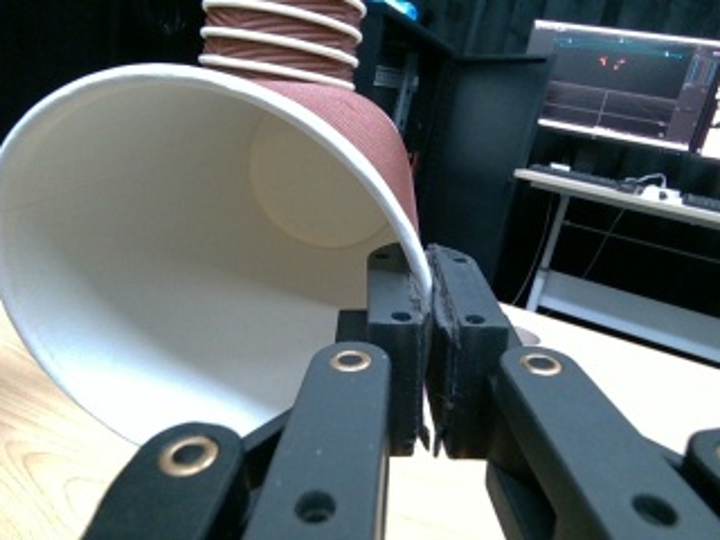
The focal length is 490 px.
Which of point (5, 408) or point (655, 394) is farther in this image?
point (655, 394)

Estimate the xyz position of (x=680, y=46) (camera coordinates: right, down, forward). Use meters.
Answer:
(1.021, -0.713, 1.509)

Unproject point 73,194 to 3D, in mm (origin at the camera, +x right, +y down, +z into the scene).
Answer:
(-73, -19, 127)

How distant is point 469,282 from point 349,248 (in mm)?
102

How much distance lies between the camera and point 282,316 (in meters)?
0.18

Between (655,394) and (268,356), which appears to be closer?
(268,356)

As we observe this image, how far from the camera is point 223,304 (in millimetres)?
179

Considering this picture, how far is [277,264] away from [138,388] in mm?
68

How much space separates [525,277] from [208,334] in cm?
196.0

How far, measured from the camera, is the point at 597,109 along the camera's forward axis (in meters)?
1.65

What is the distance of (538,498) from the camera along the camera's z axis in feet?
0.22

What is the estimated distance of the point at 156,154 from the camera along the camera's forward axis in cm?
14.8

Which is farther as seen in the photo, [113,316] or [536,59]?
[536,59]

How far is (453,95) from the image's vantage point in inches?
73.72

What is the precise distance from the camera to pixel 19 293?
0.389 feet

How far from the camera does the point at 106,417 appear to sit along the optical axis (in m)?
0.13

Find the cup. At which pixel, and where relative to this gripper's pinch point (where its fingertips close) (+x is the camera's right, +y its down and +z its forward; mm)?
(205, 250), offset (-69, -13, 68)

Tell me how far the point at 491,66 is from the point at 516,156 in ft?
1.23
